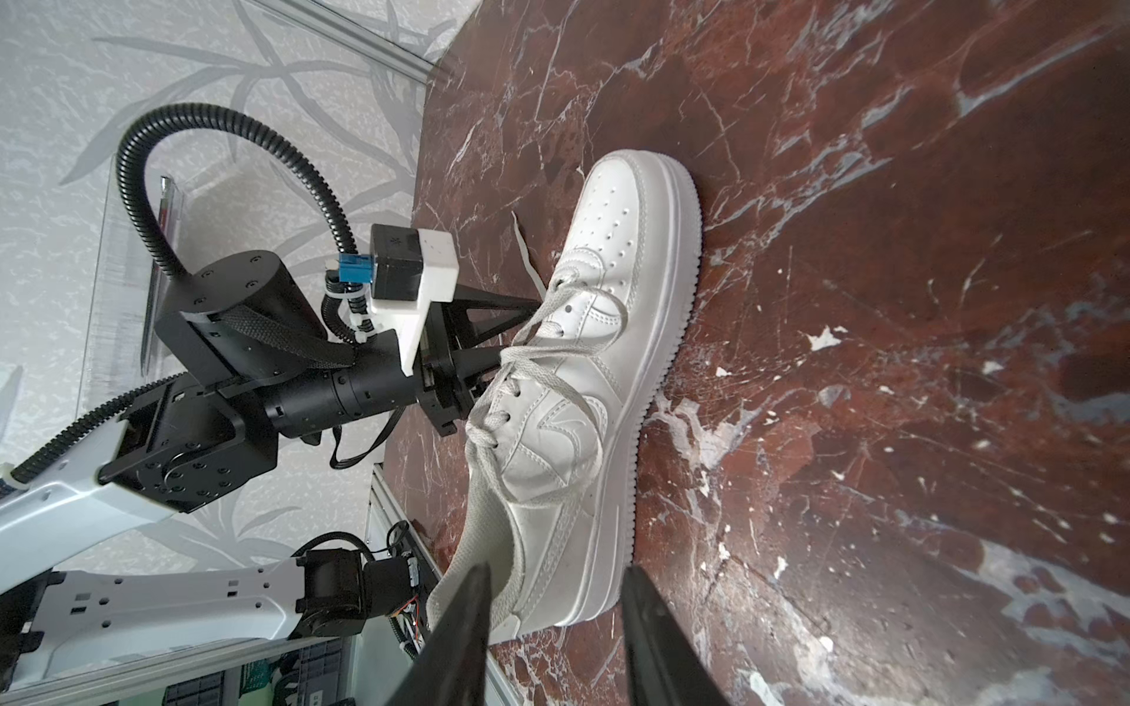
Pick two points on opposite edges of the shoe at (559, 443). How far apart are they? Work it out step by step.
Real size ≈ 25.7 cm
Opposite edges: (513, 637), (630, 151)
Size in the image = √((630 - 513)² + (637 - 151)²) = 500 px
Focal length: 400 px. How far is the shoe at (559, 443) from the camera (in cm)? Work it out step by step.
Distance = focal length · real size / size in the image = 400 · 25.7 / 500 = 20.6 cm
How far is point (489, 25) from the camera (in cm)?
51.3
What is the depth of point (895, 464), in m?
0.155
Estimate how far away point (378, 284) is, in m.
0.215
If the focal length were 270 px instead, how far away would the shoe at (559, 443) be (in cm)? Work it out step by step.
Distance = focal length · real size / size in the image = 270 · 25.7 / 500 = 13.9 cm
